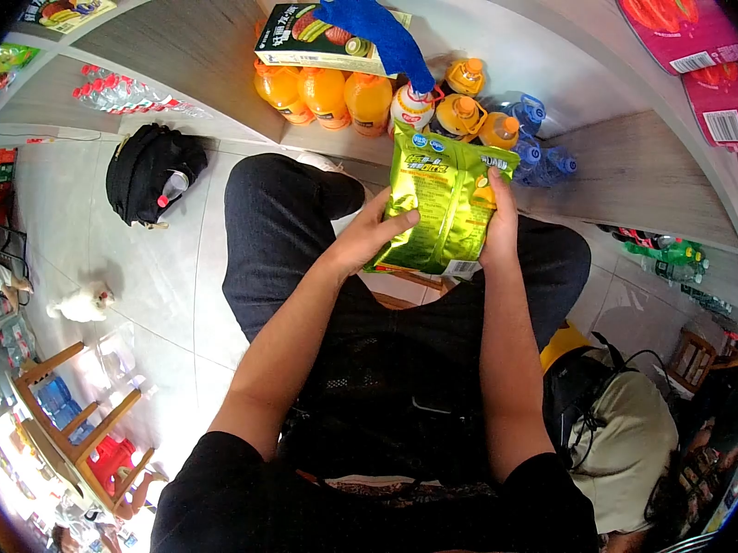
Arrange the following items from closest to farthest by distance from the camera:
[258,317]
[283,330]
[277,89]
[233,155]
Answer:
[283,330] → [258,317] → [277,89] → [233,155]

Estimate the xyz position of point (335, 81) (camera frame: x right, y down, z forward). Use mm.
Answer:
(-64, -361, 432)

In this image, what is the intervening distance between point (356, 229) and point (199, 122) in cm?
79.9

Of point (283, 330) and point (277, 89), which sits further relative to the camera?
point (277, 89)

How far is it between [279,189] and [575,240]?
460 mm

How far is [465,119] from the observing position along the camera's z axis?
1.469ft

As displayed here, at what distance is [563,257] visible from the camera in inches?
13.76

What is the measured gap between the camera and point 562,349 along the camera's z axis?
2.471ft

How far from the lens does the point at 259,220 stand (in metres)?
0.340

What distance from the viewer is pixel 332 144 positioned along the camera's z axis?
715mm

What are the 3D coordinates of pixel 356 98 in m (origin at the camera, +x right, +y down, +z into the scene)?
(-0.024, -0.323, 0.442)

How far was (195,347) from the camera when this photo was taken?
96.3cm

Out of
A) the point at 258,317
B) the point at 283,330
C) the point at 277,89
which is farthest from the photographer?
the point at 277,89

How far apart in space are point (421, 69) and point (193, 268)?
0.941 meters

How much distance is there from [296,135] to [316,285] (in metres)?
0.574

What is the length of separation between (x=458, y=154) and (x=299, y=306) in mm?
254

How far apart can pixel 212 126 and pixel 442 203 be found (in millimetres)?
839

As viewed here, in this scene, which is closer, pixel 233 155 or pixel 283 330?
pixel 283 330

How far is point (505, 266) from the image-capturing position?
1.036 feet

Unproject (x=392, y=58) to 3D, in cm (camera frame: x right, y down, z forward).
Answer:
(3.2, -30.7, 31.1)

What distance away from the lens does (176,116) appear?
2.180 ft

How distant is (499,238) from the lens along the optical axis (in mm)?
309
